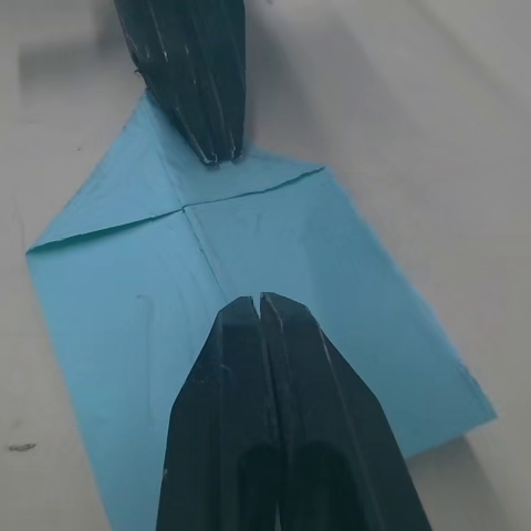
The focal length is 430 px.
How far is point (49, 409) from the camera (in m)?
0.09
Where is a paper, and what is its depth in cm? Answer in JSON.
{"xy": [167, 237], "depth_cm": 11.4}
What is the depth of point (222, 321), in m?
0.08
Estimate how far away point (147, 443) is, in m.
0.09
